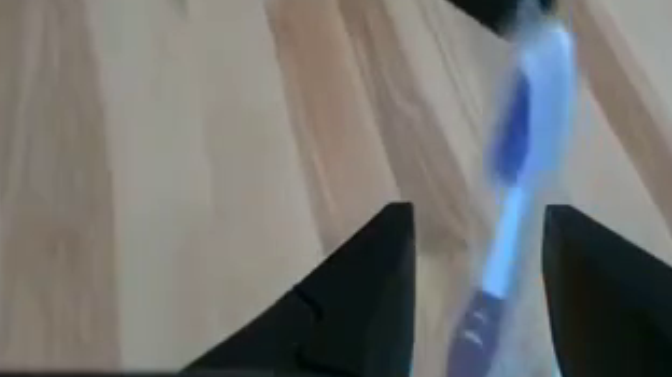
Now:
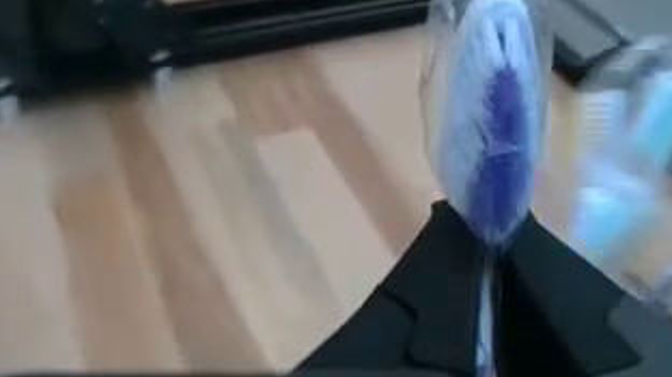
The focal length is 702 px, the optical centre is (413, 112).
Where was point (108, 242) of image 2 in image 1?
[325, 66]
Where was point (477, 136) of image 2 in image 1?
moved
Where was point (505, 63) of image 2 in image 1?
moved
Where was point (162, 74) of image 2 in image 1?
out of view
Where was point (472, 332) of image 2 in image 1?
on the gripper
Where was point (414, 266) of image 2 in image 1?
on the gripper
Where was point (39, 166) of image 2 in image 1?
out of view
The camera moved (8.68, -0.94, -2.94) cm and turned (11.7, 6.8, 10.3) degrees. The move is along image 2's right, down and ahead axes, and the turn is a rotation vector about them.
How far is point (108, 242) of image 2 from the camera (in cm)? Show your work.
Match in image 1: (325, 66)
Lens distortion: small
With the camera's turn undone = (325, 66) rotated by (-11.7, -6.8, -10.3) degrees = (244, 235)
Disparity in x = 244 - 108 = 136 px
Pixels from centre = 244 - 413 = -169 px
Depth = (focal length × move right - pixels from centre × move ahead) / disparity = (702 × 8.68 - (-169) × (-2.94)) / 136 = (6093.36 - 496.86) / 136 = 5596.5 / 136 = 41.2 cm
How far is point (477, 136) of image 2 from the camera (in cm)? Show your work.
Match in image 1: it moved, so can't triangulate
Depth ≈ 8.4 cm
